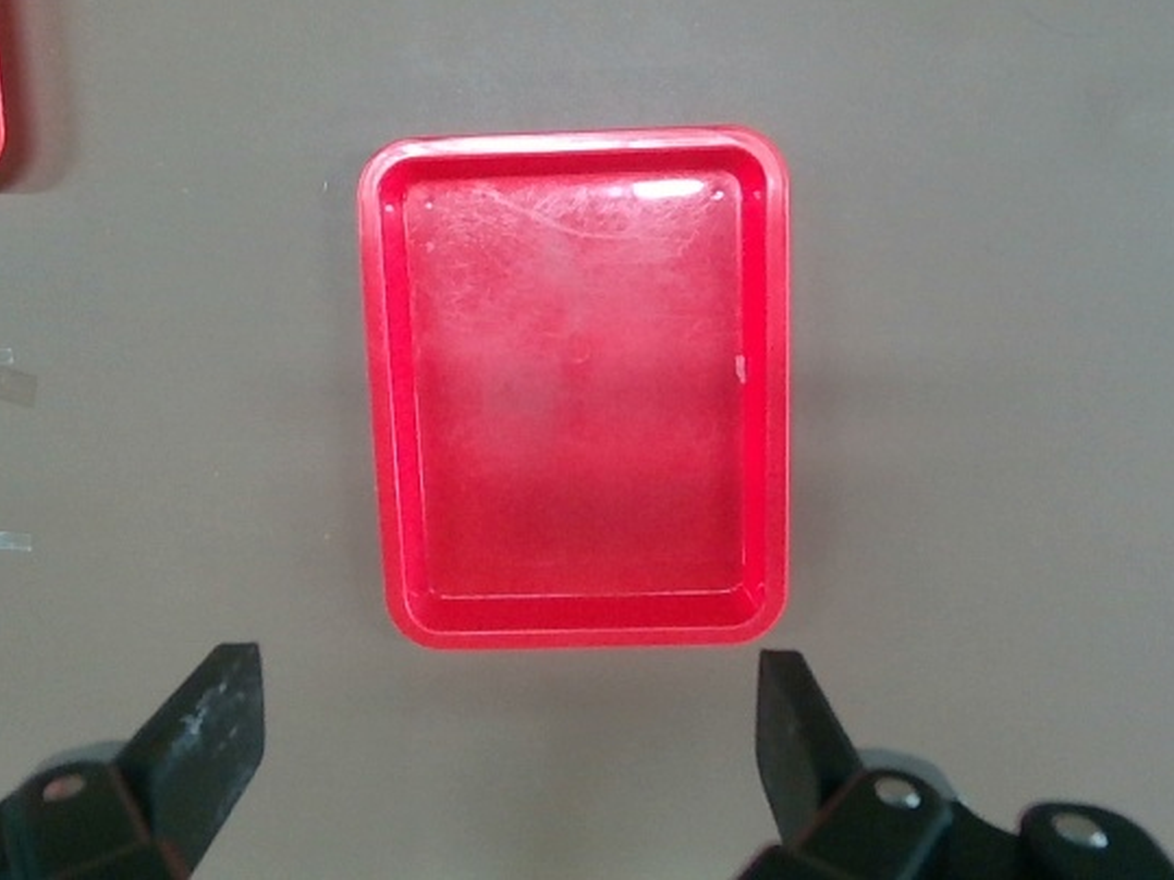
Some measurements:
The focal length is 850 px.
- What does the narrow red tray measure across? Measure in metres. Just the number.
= 0.267
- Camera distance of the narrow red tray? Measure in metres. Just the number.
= 0.522
